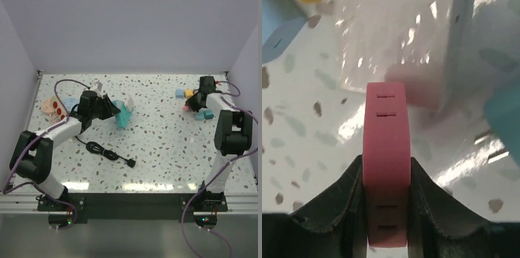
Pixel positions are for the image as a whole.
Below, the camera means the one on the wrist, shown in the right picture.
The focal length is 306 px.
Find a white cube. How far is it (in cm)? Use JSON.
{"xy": [400, 42], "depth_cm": 13.5}
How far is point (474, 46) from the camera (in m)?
0.151
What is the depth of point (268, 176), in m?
0.263
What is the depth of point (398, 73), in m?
0.142
